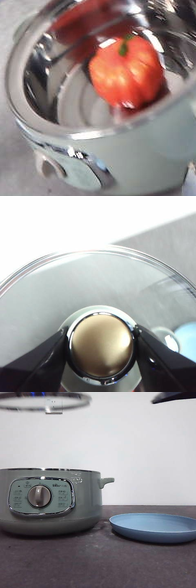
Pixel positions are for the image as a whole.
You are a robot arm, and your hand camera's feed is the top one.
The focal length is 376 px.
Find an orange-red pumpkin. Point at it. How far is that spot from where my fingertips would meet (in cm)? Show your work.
Where the fingertips would meet: pixel (65, 177), depth ≈ 13.4 cm
Orange-red pumpkin: pixel (126, 73), depth ≈ 38.5 cm
Forward = object depth - fingertip depth = 38.5 - 13.4 = 25.1 cm
Right of the fingertips ≈ 6.1 cm
Down from the fingertips ≈ -5.8 cm
Distance = sqrt(forward^2 + right^2 + down^2) = sqrt(25.1^2 + 6.1^2 + (-5.8)^2) = 26.5 cm
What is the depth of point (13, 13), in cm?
75.0
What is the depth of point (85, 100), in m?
0.48
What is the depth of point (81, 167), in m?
0.35
